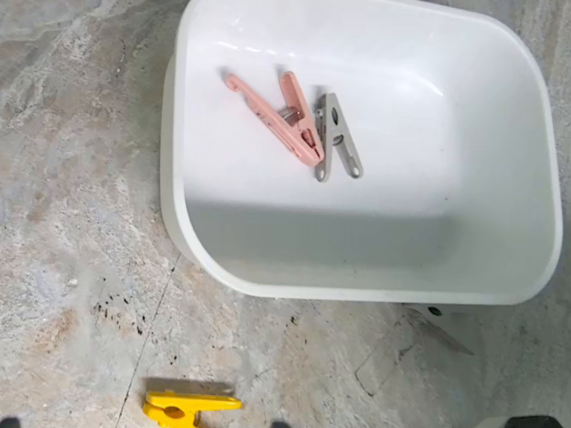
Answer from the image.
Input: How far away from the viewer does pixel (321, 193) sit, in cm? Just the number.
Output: 35.5
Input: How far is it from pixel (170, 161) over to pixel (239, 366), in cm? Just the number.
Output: 13.4
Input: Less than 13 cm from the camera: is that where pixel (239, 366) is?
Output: Nope.
